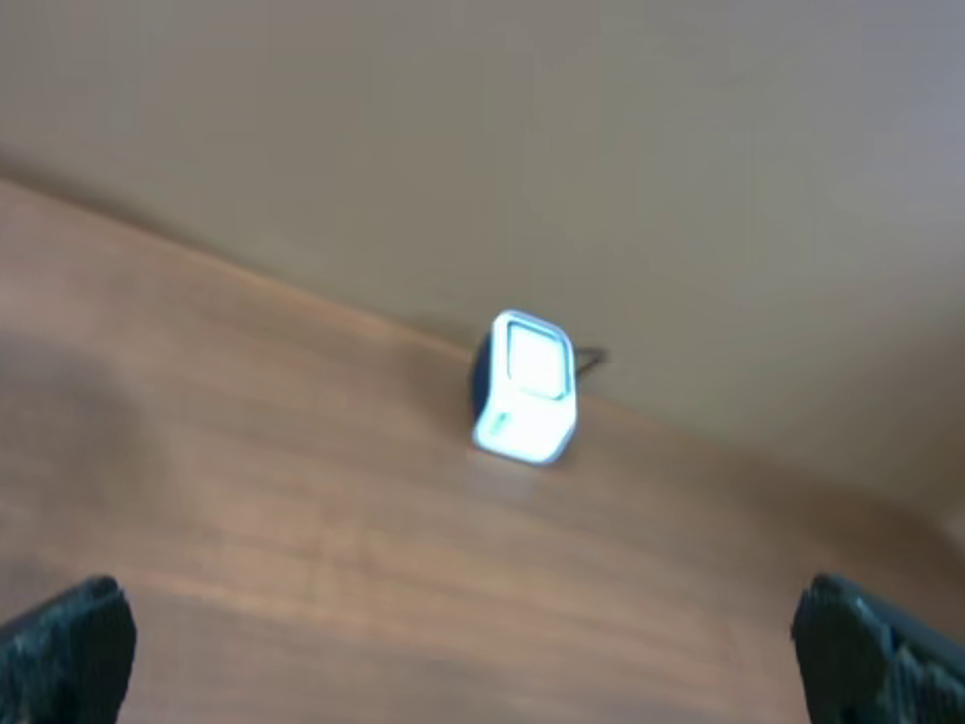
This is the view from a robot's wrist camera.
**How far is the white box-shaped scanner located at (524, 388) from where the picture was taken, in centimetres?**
The range from the camera to the white box-shaped scanner located at (524, 388) is 63 centimetres.

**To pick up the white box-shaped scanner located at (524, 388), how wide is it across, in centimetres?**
The physical width of the white box-shaped scanner located at (524, 388) comes out to 10 centimetres.

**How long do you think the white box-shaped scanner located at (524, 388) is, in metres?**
The overall length of the white box-shaped scanner located at (524, 388) works out to 0.15 metres.

